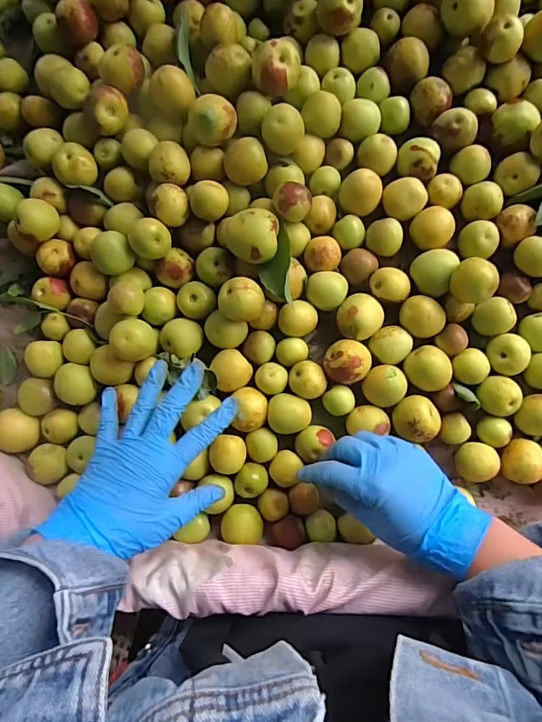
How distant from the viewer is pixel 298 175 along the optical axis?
41.2 cm

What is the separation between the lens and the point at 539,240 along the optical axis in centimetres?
38.4

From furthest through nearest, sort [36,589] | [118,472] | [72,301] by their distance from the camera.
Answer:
[72,301], [118,472], [36,589]

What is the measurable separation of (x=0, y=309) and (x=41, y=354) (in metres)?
0.082

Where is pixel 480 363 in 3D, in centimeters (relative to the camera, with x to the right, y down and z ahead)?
(19.0, 0.3, 39.8)

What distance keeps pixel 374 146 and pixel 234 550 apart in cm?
38.1

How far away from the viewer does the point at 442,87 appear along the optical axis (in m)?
0.399

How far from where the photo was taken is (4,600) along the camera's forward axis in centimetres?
24.9

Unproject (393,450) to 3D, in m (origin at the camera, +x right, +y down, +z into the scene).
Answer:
(0.095, 0.069, 0.341)

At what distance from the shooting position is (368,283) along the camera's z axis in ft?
1.354

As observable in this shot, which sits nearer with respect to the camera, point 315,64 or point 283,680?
point 283,680

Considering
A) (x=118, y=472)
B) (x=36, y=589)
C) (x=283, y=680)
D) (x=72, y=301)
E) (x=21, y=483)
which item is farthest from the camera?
(x=72, y=301)

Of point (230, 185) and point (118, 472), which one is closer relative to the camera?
point (118, 472)

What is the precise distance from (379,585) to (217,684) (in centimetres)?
20.2

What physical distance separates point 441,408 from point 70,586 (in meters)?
0.329

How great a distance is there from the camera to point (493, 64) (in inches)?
15.63

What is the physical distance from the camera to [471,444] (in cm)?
39.8

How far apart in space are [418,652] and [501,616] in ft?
0.221

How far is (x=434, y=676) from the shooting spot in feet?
0.693

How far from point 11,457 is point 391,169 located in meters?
0.451

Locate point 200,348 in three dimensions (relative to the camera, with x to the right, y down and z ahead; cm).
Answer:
(-6.6, -1.2, 41.7)

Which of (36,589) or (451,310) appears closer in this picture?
(36,589)

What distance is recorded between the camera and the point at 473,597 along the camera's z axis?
11.09 inches
